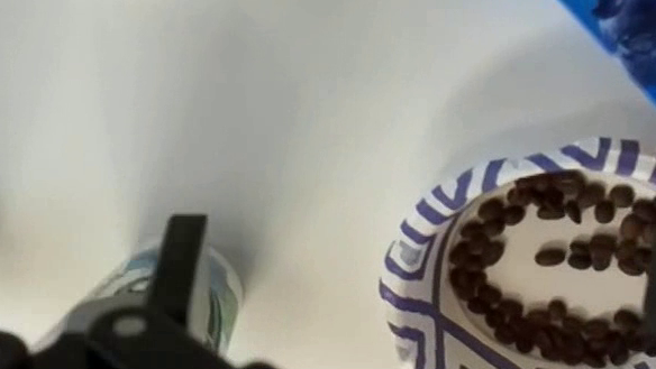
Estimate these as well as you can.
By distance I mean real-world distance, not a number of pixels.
Please estimate how far point column 135, row 34 lies from point column 281, row 104. Roughly is fine. Say it as you would aloud.
Answer:
seven centimetres
Check which of point column 525, row 88 and point column 311, row 279 is farther from the camera.
Answer:
point column 311, row 279
how far between point column 410, row 144 and point column 525, row 88
Roughly is fine. Say it as you would aloud.
Answer:
five centimetres
Assess if point column 136, row 184 is at a larger distance from the camera than point column 343, row 43. Return a boolean.
Answer:
true
Find the distance between point column 410, row 144 and the camera. Roughly is fine. Say it as you would aloud.
Answer:
thirty-three centimetres
What's the straight distance from point column 136, row 184 over to point column 311, row 279? Roughly is fine. Say it as you would aloud.
Answer:
nine centimetres
Need depth of point column 281, row 104 from the camera. Roughly is fine. Say it as you would aloud.
Answer:
thirty-four centimetres
